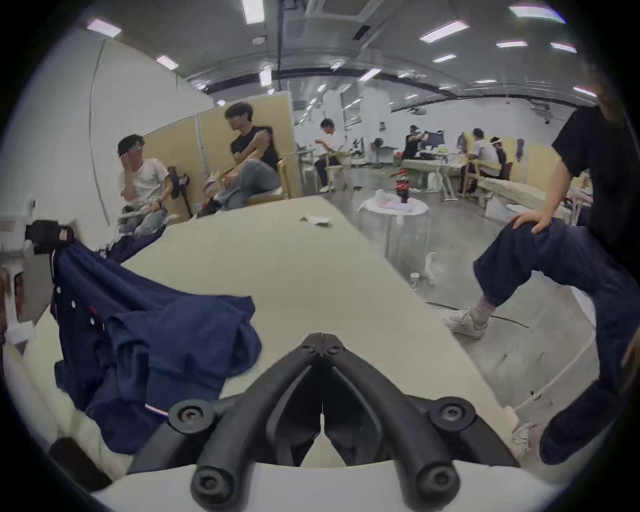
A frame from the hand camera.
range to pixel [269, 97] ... 1.389 metres
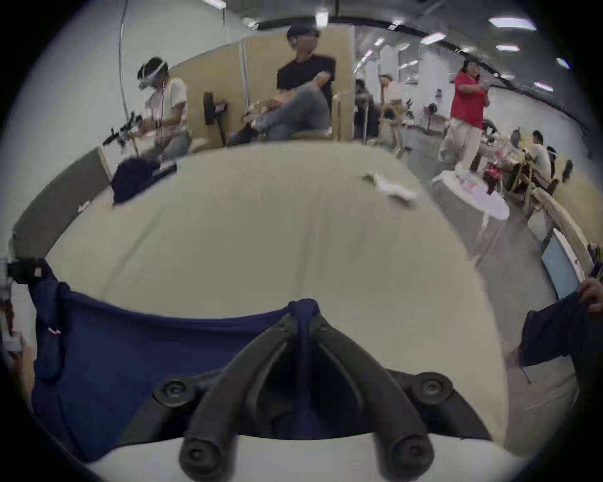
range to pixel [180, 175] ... 0.518 metres
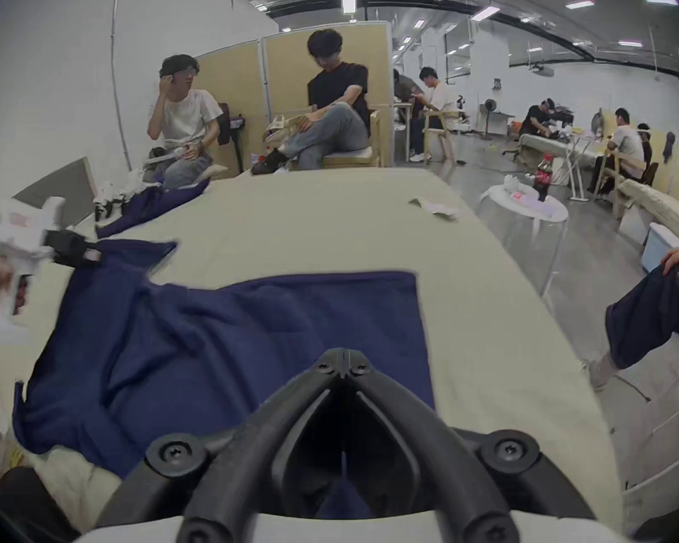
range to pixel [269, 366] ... 0.237 metres
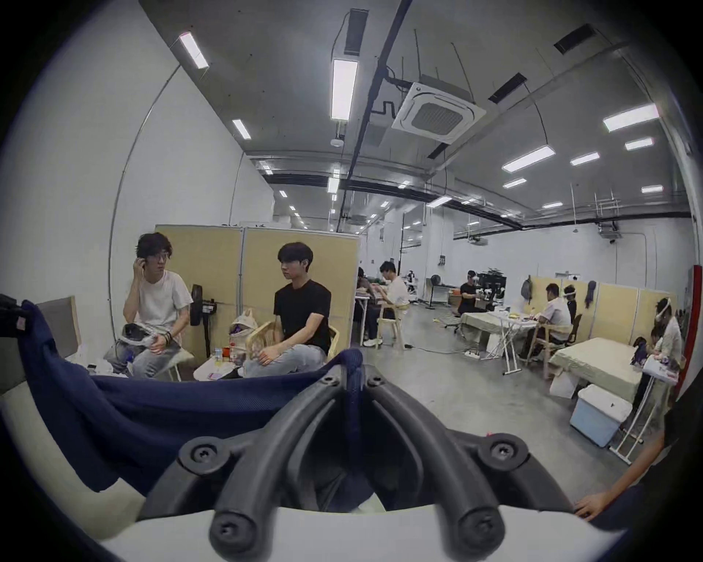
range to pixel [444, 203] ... 6.616 metres
